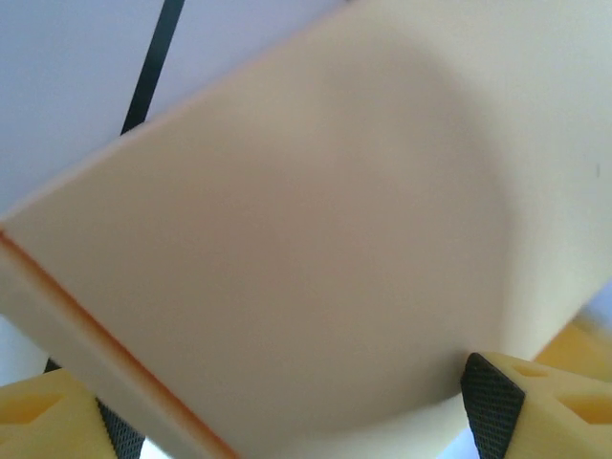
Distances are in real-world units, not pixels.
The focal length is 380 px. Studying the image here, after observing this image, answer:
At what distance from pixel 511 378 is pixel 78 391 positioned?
3.27 inches

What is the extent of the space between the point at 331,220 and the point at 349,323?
0.067 ft

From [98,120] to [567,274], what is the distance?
0.123 meters

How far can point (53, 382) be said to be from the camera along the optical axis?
0.240ft

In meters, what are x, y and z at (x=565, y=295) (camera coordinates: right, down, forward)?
(0.070, 0.017, 0.100)

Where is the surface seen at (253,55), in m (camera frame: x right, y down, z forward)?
(-0.013, -0.045, 0.097)

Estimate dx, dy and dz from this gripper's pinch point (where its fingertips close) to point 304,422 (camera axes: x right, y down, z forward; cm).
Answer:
(-0.1, 0.3, -2.1)

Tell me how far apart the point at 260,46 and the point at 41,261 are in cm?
7.1

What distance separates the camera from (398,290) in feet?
0.252

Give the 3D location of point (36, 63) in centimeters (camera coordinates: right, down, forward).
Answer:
(-5.6, -3.5, 7.9)

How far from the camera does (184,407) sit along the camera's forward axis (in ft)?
0.217

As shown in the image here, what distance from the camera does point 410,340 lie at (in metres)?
0.080

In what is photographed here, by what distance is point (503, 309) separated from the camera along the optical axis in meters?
0.091

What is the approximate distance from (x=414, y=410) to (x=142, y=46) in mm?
104

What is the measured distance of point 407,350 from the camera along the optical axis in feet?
0.263

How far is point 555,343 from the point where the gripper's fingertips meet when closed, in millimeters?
72

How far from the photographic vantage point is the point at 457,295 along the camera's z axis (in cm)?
8.4

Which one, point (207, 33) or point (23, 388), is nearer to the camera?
point (23, 388)

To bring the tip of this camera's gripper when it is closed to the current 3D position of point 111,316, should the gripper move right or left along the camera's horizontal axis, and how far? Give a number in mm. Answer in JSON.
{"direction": "left", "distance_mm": 34}

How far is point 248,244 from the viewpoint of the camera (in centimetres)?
6.9

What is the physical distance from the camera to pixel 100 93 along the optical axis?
0.085m

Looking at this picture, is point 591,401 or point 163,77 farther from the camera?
point 163,77

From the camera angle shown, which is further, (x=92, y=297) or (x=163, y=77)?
(x=163, y=77)
